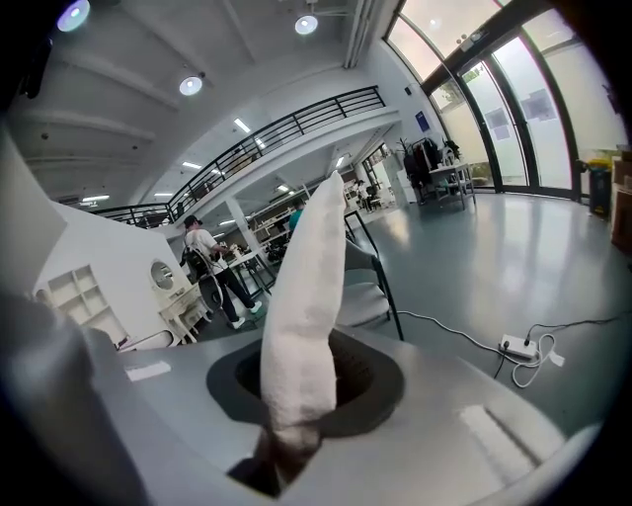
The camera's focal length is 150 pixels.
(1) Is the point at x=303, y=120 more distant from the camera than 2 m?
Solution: yes
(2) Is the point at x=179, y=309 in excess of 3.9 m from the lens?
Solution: no
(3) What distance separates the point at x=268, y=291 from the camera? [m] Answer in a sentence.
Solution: As far as I can tell, the point at x=268, y=291 is 2.70 m from the camera.
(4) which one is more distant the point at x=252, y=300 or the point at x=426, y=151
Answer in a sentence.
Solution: Comparing the point at x=426, y=151 and the point at x=252, y=300, the more distant object is the point at x=426, y=151.
